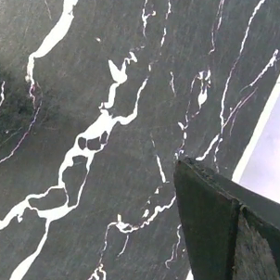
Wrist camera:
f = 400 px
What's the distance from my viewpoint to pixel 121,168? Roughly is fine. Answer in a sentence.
Along the camera's viewing axis, pixel 121,168 is 20 cm out.
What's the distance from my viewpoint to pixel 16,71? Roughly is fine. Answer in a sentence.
Along the camera's viewing axis, pixel 16,71 is 16 cm out.
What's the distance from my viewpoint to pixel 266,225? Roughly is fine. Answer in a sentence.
Along the camera's viewing axis, pixel 266,225 is 9 cm out.
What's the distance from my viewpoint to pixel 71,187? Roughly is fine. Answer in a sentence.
Along the camera's viewing axis, pixel 71,187 is 19 cm out.
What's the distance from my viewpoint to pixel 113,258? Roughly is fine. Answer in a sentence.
Along the camera's viewing axis, pixel 113,258 is 22 cm out.
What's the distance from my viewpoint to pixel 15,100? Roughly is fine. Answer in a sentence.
Along the camera's viewing axis, pixel 15,100 is 16 cm out.
